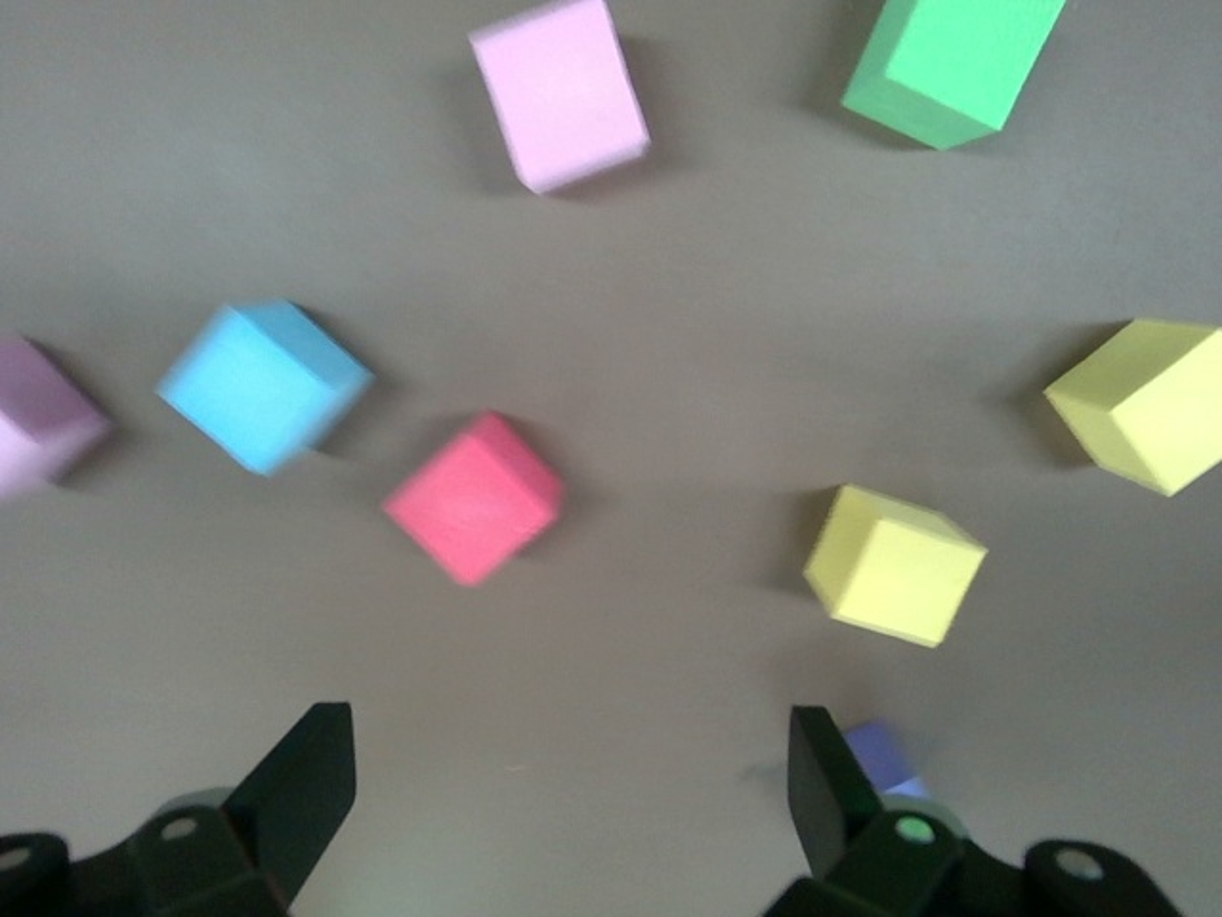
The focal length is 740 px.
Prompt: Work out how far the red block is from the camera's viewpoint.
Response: around 15.0 inches

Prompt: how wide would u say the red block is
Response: around 3.2 inches

